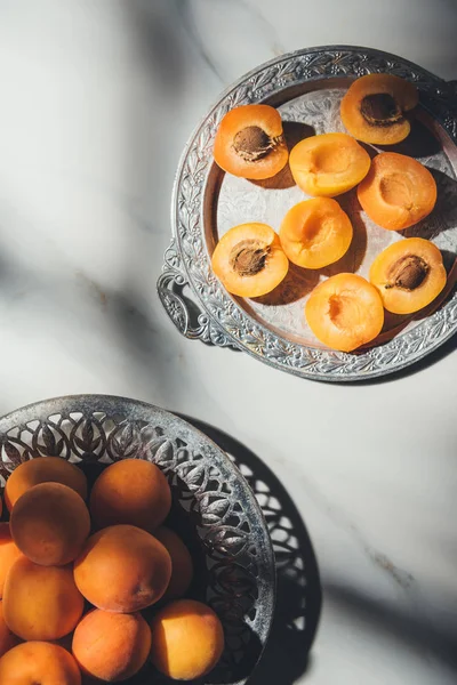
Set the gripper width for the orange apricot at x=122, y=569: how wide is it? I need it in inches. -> My estimate is 2 inches.
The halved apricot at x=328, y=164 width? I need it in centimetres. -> The halved apricot at x=328, y=164: about 5 centimetres.
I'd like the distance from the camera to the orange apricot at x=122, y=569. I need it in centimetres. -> Looks like 52 centimetres.
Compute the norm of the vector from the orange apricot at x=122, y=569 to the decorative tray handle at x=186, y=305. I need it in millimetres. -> I'd say 186 millimetres.
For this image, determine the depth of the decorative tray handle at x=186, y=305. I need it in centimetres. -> About 64 centimetres.
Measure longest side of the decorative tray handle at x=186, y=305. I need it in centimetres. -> I'd say 7 centimetres.
